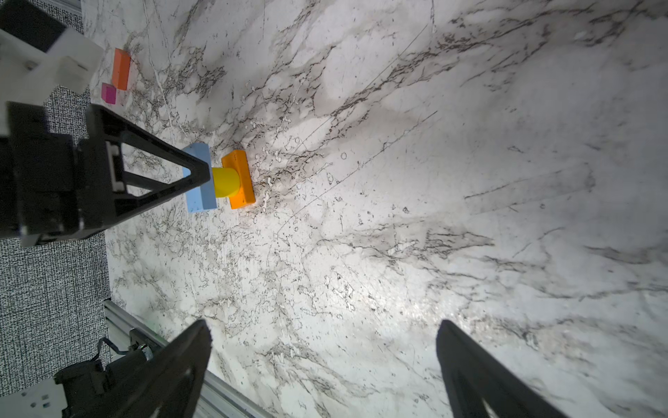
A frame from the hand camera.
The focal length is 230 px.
Question: To tow the light blue block at [200, 198] further from the centre of the photo, which side of it should the rope be tied to, right or left?
Answer: Left.

Question: If the gripper swept sideways toward the yellow cylinder at [226, 176], which of its sides, left or right, would the gripper reach last, as seen from the camera?
Answer: Left.

Question: Which way should I slide the picture under the crop box to centre the light blue block at [200, 198], left or right?
Answer: Right.

Question: Someone sees this photo reflected in a mirror. Which half, left or right, should they look at to find the yellow cylinder at [226, 176]?
Answer: Right.

